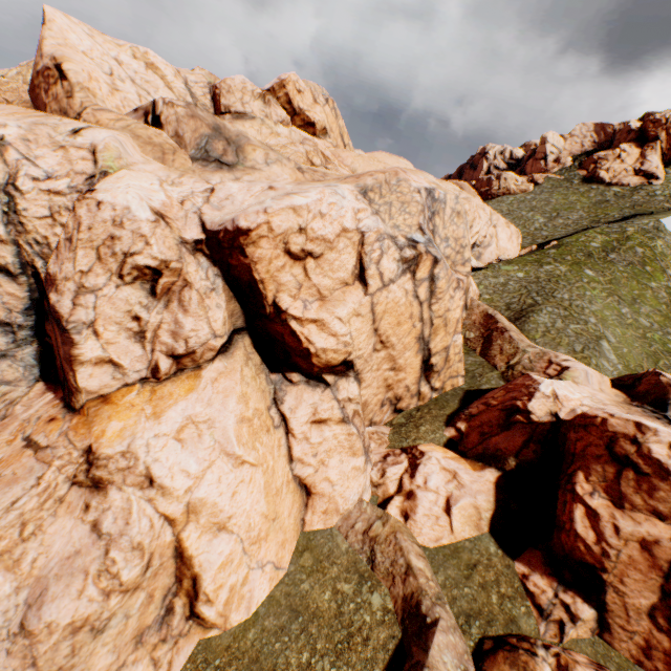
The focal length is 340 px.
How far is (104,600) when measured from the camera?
10.9 metres

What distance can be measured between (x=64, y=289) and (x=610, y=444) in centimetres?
2594

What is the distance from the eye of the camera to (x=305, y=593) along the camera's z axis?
1392 cm

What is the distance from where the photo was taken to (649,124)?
2606 inches

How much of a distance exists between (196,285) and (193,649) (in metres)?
14.4

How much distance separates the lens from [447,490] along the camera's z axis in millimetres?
17484

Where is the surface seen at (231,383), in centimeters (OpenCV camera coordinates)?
(-513, 235, 1650)

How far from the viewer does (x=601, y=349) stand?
28.2 metres

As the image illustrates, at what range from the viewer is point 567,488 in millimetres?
15609

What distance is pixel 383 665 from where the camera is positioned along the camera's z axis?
11.9 metres

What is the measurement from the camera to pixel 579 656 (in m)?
12.0

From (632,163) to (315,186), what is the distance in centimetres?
7918

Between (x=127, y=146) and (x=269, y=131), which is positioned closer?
(x=127, y=146)

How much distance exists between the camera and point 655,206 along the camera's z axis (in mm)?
55625

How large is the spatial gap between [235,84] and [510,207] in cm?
5508

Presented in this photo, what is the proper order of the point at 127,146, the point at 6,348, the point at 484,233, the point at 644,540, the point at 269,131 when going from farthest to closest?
the point at 484,233 > the point at 269,131 > the point at 127,146 > the point at 6,348 > the point at 644,540

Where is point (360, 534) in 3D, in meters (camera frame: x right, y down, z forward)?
(1.18, 9.50, 16.05)

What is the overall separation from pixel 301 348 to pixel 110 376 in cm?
881

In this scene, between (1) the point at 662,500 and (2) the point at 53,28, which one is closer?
(1) the point at 662,500

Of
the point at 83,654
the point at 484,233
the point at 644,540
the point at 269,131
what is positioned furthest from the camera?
the point at 484,233

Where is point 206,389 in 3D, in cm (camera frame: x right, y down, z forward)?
(-604, 252, 1564)

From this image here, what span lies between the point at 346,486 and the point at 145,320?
41.9 ft

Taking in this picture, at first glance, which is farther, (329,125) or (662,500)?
(329,125)
